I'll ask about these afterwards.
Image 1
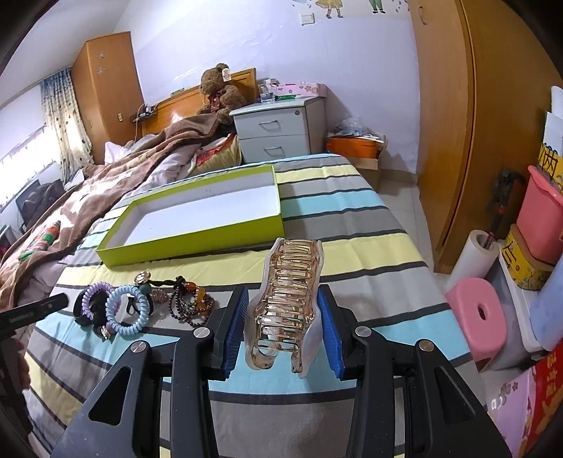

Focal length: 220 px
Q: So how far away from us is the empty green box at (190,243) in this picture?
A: 23.4 centimetres
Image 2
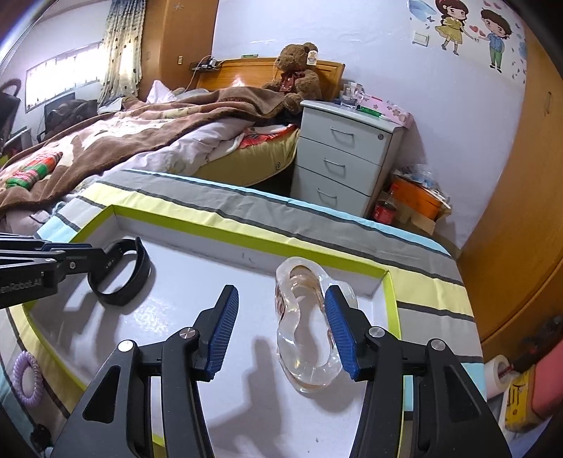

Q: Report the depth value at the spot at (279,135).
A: 87.8 centimetres
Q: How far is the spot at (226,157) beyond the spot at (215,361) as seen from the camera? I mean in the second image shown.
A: 64.4 centimetres
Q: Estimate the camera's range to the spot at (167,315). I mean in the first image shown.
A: 18.2 centimetres
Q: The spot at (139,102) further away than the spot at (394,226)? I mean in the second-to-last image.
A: yes
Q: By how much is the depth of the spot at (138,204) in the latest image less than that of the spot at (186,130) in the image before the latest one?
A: 81.2 centimetres
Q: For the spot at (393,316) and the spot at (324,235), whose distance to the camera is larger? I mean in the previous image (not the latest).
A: the spot at (324,235)
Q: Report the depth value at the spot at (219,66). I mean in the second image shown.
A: 142.2 centimetres
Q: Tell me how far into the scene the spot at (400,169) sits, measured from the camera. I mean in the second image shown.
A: 102.7 centimetres
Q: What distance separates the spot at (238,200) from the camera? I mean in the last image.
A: 26.3 centimetres
